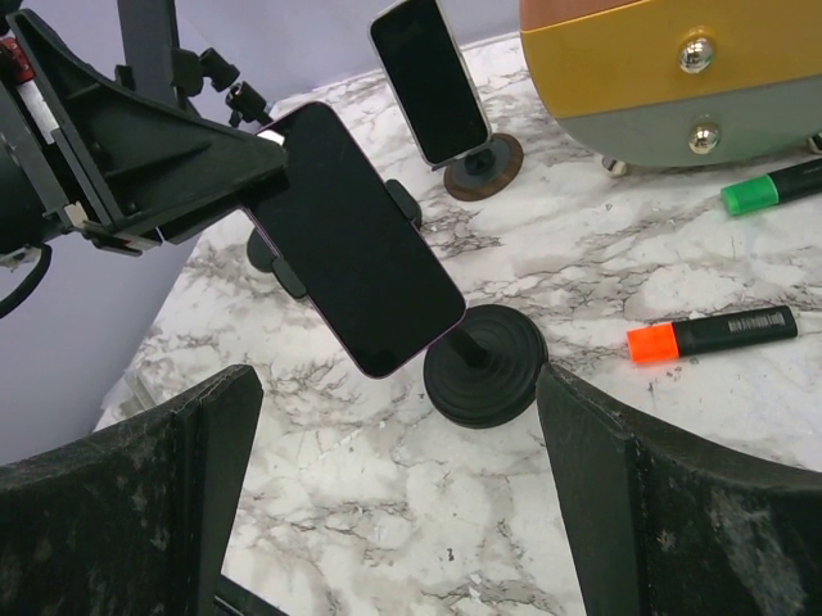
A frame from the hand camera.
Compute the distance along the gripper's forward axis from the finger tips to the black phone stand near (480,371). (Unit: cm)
15.8
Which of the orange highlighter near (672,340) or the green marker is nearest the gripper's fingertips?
orange highlighter
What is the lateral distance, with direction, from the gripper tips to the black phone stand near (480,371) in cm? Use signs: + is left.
-6.3
